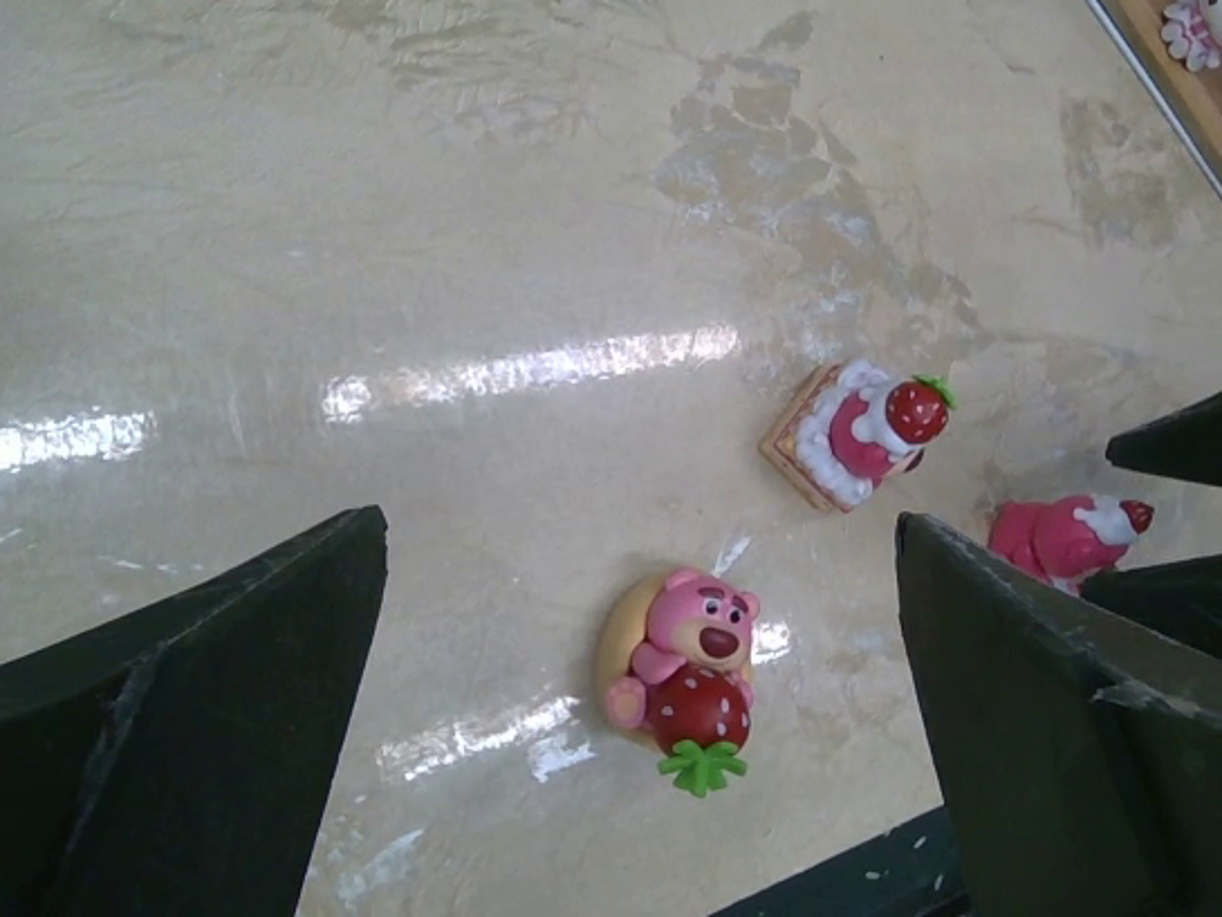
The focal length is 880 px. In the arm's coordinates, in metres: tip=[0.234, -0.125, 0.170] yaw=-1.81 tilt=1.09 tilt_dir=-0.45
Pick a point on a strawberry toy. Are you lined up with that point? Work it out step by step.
Strawberry toy: at (698, 714)
Where the gripper would land if lowered straight down: (473, 549)
Error right in the image: about 0.060 m
Error up in the image: about -0.048 m
Image right, in the arm's axes = (cos(yaw), sin(yaw)) = (cos(-1.81), sin(-1.81)) = (-0.237, -0.972)
Image up, in the arm's axes = (-sin(yaw), cos(yaw)) = (0.972, -0.237)
Move = error right * image right + error up * image up = 0.060 * (-0.237, -0.972) + (-0.048) * (0.972, -0.237) = (-0.061, -0.047) m
Goal = tip + move = (0.234, -0.125) + (-0.061, -0.047) = (0.173, -0.172) m
Length of the move = sqrt((-0.061)^2 + (-0.047)^2) = 0.077 m
Lined up (within 0.02 m)? 0.077 >= 0.02, so no
